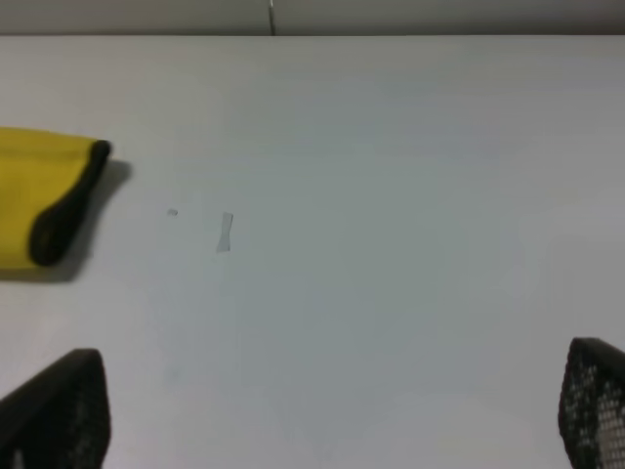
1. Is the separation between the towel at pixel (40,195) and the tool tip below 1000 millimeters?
Yes
